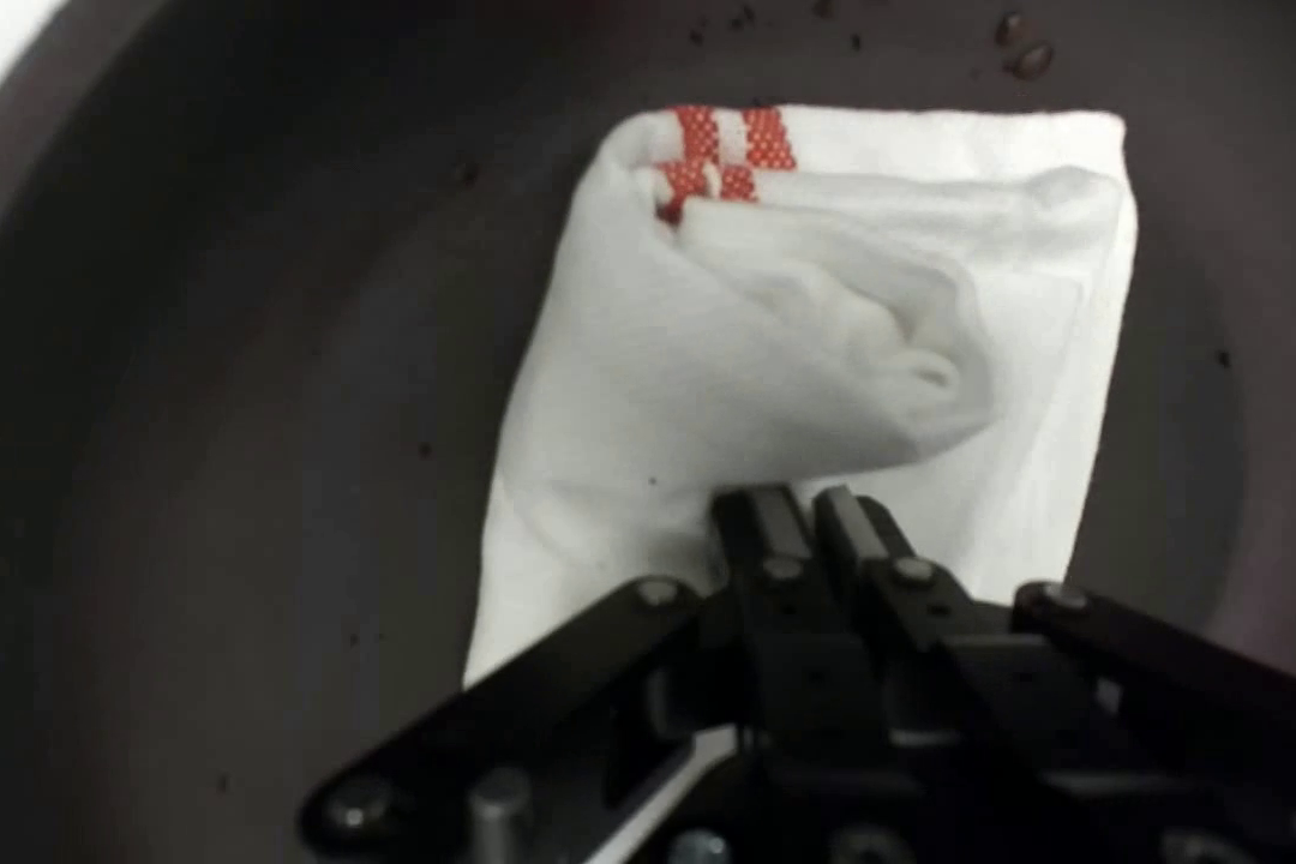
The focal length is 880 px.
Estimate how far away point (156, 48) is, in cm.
11.5
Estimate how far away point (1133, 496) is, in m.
0.208
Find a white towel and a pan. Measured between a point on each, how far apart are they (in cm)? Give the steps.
White towel: pixel (689, 373), depth ≈ 15.2 cm
Pan: pixel (221, 479), depth ≈ 16.6 cm
Difference in the image plane ≈ 8.9 cm
Depth difference = 16.6 - 15.2 = 1.4 cm
Total distance = sqrt(difference in the image plane^2 + depth difference^2) = sqrt(8.9^2 + 1.4^2) = 9.0 cm
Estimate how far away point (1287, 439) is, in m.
0.199
